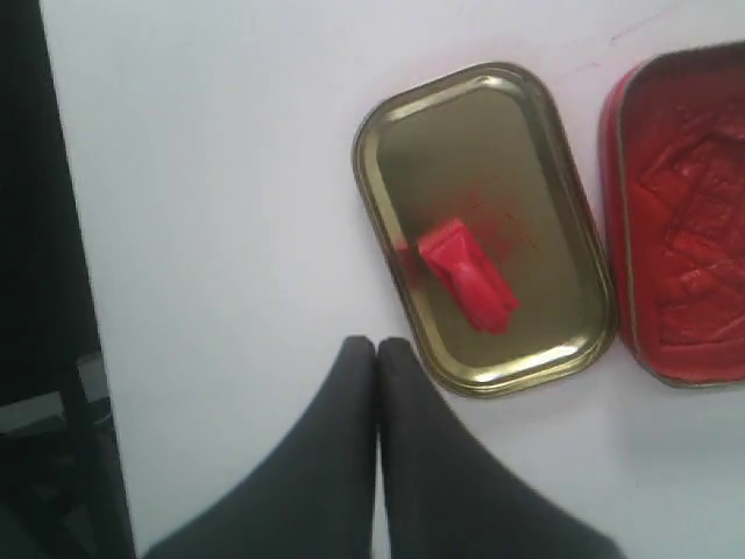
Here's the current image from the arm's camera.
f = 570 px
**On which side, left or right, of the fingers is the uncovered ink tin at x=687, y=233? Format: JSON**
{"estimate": "right"}

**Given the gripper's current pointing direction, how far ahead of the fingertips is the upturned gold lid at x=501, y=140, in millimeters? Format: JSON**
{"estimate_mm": 151}

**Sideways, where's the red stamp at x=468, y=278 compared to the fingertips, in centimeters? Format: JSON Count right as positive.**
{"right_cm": 4.4}

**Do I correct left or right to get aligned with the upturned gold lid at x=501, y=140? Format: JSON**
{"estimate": "right"}

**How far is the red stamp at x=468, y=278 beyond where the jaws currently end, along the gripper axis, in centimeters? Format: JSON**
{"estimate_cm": 12.5}

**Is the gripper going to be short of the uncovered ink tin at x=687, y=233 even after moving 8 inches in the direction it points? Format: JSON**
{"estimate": false}

